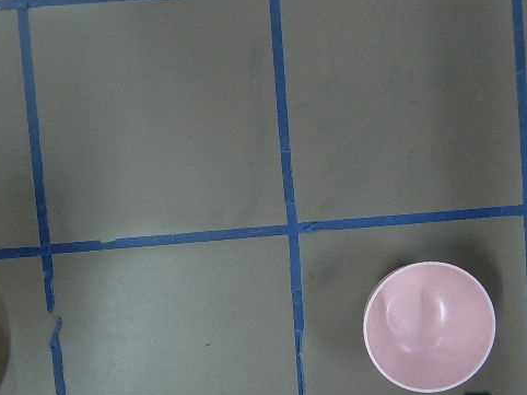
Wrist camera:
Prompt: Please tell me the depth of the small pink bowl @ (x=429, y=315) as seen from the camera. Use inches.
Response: 20.0 inches

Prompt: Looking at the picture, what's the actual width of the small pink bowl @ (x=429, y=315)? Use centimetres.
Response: 11.8 centimetres

